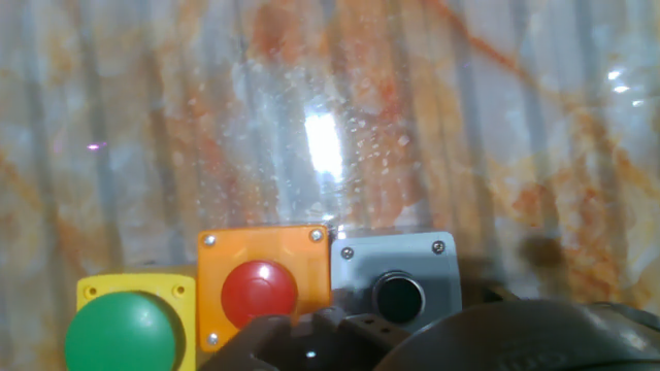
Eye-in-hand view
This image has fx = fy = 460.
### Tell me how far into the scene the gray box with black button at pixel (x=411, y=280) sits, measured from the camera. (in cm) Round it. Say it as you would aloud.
twenty-six centimetres

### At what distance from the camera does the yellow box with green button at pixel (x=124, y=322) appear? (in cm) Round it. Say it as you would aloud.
twenty-six centimetres

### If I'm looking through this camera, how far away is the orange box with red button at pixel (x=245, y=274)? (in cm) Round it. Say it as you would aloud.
twenty-six centimetres

